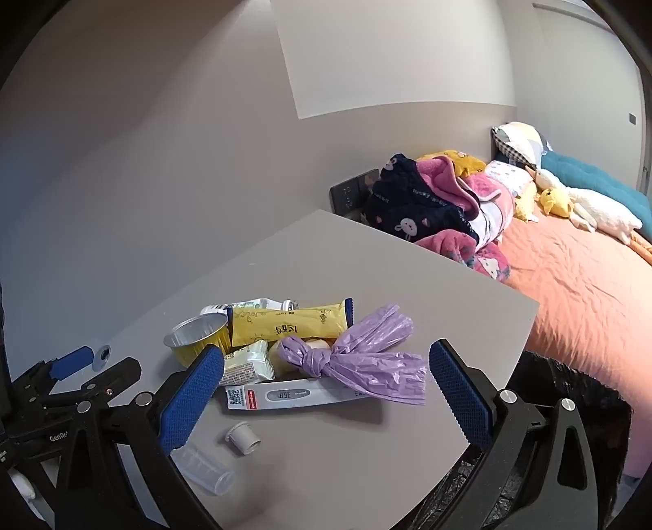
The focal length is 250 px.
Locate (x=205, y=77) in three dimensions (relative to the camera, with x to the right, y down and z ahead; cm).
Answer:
(-20.8, -33.7, 29.0)

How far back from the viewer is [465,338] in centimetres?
25.3

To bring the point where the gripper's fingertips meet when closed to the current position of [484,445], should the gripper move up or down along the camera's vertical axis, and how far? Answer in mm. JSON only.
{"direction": "down", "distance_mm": 17}

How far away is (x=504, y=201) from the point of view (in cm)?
67.5

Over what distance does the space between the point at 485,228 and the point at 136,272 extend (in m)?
0.837

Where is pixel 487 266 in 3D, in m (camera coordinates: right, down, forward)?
(0.420, -0.021, 0.559)

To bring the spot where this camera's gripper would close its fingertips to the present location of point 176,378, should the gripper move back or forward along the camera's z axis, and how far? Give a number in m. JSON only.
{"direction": "back", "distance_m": 0.055}

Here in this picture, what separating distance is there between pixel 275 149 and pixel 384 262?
304 millimetres

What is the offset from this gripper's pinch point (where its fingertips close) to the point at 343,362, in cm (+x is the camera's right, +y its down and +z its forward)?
(1.4, 4.4, 8.8)

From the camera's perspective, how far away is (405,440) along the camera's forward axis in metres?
0.186

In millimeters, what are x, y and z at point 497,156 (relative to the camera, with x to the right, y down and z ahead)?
(1194, -825, 1304)

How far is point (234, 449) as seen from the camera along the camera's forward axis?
20.0cm

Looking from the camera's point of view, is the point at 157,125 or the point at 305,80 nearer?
the point at 157,125

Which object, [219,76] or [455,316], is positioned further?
[219,76]

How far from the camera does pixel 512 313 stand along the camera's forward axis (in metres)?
0.258

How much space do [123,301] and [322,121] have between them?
0.556 metres

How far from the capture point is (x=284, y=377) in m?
0.244

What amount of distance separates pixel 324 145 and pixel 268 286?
1.129ft

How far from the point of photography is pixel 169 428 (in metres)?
0.057

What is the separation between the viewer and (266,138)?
0.423 metres

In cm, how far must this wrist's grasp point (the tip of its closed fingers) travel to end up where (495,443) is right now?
9.7

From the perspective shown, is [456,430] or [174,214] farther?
[174,214]

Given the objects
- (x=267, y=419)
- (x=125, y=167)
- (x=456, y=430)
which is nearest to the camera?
(x=456, y=430)

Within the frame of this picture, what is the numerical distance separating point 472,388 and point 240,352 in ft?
0.750

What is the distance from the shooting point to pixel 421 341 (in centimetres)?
26.6

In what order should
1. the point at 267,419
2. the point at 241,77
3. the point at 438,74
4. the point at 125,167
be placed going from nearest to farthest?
the point at 267,419, the point at 125,167, the point at 241,77, the point at 438,74

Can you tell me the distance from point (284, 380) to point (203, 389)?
17.4 centimetres
